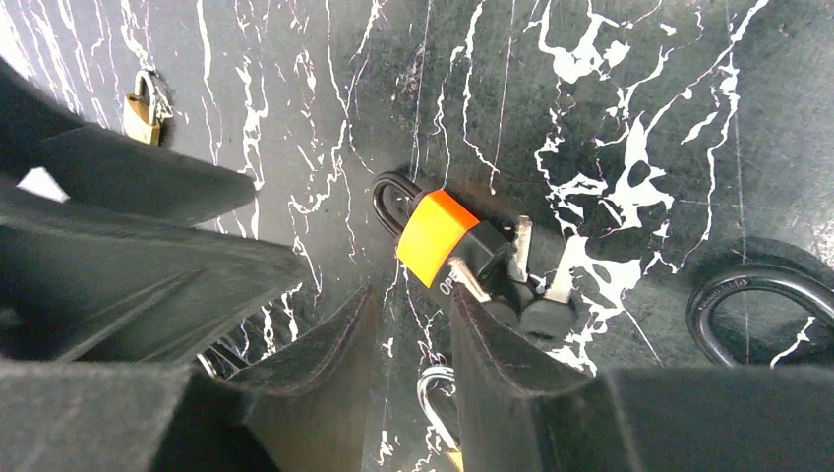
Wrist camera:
The gap between the jaw tips and the small brass padlock located at column 436, row 373 is about 112 mm.
